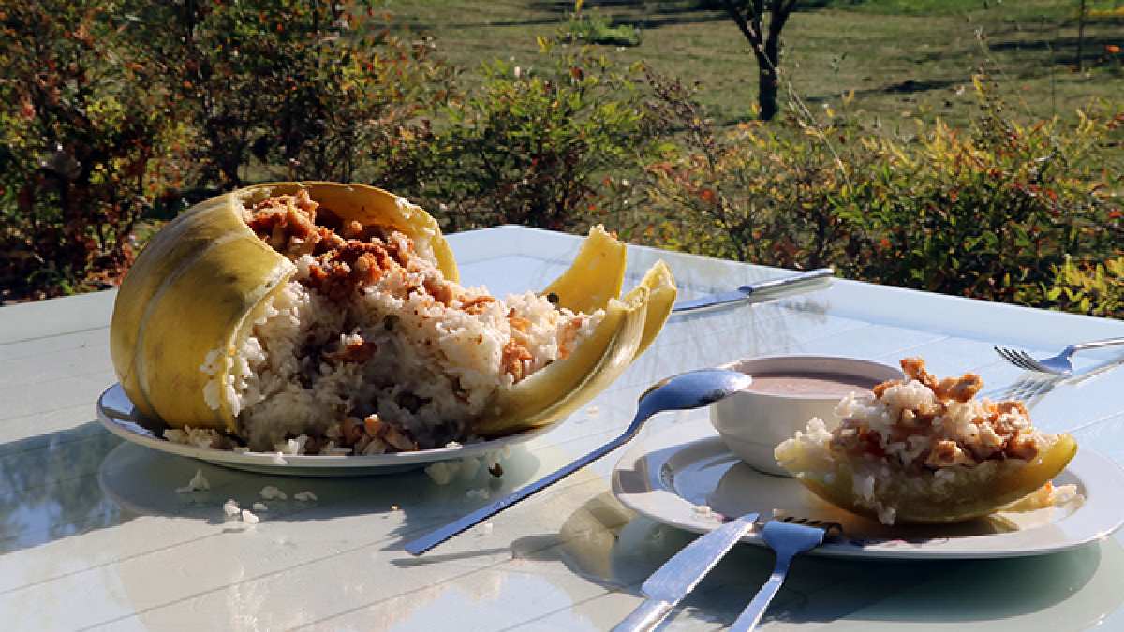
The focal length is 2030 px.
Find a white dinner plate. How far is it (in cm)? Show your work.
Pixel: (285, 464)
Opposite edges: (102, 424), (547, 431)
Size in the image = sqrt((547 - 102)**2 + (431 - 424)**2) = 445 px
Physical size ~ 23.7 cm
Depth = focal length * physical size / size in the image = 2030 * 23.7 / 445 = 108.1 cm
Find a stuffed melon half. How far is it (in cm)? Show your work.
Pixel: (362, 326)
Opposite edges: (114, 317), (654, 335)
Size in the image = sqrt((654 - 114)**2 + (335 - 317)**2) = 540 px
Physical size ~ 29.9 cm
Depth = focal length * physical size / size in the image = 2030 * 29.9 / 540 = 112.4 cm
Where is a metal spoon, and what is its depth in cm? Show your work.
Pixel: (648, 406)
Opposite edges: (409, 551), (736, 373)
Size in the image = sqrt((736 - 409)**2 + (551 - 373)**2) = 372 px
Physical size ~ 19.5 cm
Depth = focal length * physical size / size in the image = 2030 * 19.5 / 372 = 106.4 cm
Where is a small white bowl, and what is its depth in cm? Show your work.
Pixel: (782, 412)
Opposite edges: (721, 436), (888, 364)
Size in the image = sqrt((888 - 721)**2 + (436 - 364)**2) = 182 px
Physical size ~ 9.4 cm
Depth = focal length * physical size / size in the image = 2030 * 9.4 / 182 = 104.8 cm
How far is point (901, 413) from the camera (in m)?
0.98
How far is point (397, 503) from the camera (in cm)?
107.7
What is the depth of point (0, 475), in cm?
116.0
